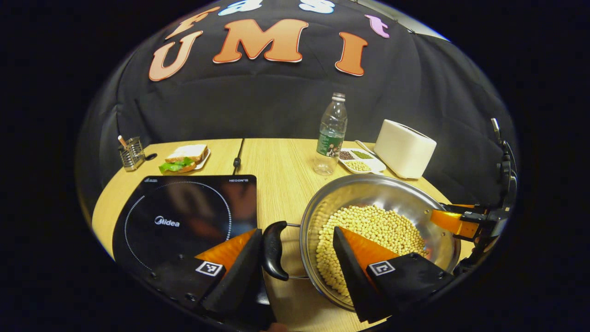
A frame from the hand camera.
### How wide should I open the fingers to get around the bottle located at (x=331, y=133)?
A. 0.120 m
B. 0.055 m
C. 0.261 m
B.

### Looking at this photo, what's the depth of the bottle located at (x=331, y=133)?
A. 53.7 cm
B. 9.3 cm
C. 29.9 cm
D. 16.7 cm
C.

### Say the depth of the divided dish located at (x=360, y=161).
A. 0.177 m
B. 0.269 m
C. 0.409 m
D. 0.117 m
C.

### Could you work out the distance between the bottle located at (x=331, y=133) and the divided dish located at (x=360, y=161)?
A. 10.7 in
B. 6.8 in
B.

